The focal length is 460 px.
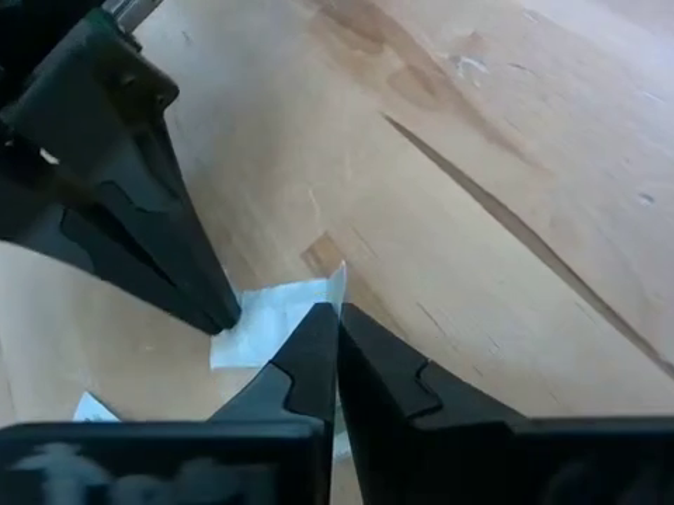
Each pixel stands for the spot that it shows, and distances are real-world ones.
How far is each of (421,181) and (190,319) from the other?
73mm

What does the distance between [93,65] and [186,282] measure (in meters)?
0.057

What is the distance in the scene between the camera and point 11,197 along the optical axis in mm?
104

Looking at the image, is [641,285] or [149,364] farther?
[149,364]

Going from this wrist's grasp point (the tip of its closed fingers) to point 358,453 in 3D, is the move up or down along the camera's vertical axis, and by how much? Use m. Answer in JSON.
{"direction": "down", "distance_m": 0.021}

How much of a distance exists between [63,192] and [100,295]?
6.3cm

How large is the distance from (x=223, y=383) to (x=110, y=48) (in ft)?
0.301

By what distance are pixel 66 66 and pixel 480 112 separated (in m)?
0.098

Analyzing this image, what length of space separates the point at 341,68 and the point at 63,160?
8.4cm

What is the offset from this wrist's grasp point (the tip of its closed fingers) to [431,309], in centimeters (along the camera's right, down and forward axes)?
(2.1, -0.5, 0.1)

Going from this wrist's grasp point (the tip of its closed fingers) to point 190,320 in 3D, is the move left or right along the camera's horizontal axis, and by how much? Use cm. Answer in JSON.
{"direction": "left", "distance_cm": 4.2}

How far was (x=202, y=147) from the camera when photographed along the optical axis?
160 mm

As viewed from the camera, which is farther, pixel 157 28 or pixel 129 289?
pixel 157 28

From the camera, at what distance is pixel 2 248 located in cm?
20.3

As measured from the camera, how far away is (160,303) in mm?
122

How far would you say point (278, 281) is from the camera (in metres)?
0.131

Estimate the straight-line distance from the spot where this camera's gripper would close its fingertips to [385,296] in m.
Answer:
0.014

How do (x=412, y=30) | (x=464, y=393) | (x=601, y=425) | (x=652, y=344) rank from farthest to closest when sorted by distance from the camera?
(x=412, y=30) → (x=652, y=344) → (x=464, y=393) → (x=601, y=425)

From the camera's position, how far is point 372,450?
3.24 inches

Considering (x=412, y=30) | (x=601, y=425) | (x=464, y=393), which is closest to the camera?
(x=601, y=425)

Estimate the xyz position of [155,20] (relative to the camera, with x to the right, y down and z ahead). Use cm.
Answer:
(-8.0, -10.3, 19.5)

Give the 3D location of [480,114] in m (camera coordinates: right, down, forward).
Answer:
(0.036, -0.035, 0.118)

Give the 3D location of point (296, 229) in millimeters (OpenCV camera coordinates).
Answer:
(-12, -7, 133)

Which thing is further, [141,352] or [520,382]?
[141,352]

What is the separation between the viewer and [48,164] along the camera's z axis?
11.6 cm

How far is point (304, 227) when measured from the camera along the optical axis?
0.133m

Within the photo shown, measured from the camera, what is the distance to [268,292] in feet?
0.432
